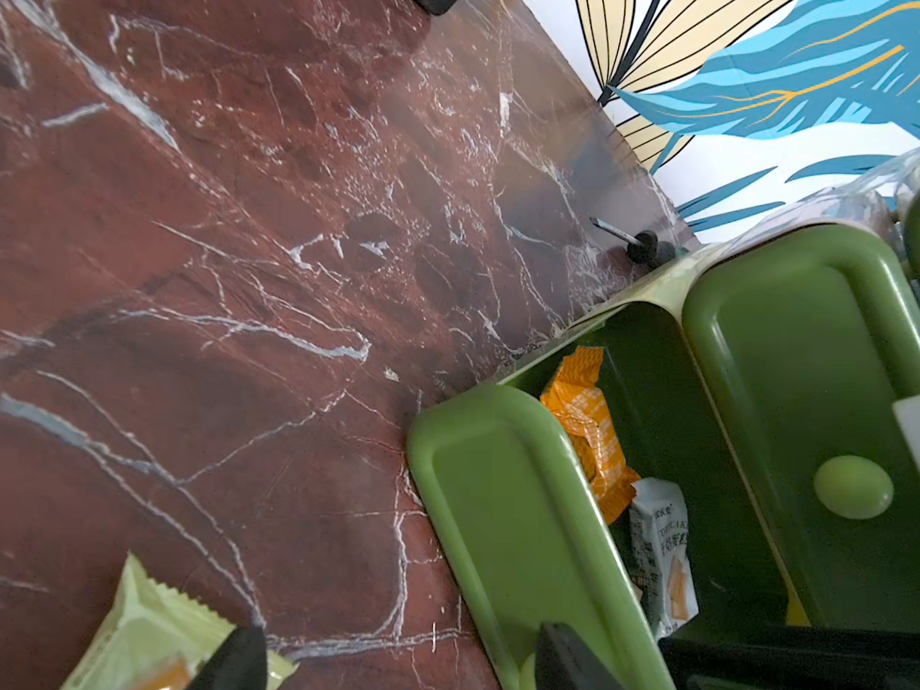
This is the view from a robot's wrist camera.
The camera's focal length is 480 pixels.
From the hand's current position, the orange cookie packet at (573, 398) is to the right.
Distance from the claw tips to the pale green packet at (157, 626) is estimated at 60 millimetres.
The sideways correction needed to align the end effector with the small pale-green round plastic knob at (852, 487) is 188 millimetres to the right.
Ignoring sideways offset, the small pale-green round plastic knob at (852, 487) is ahead of the fingertips along the approach axis by 94 millimetres.
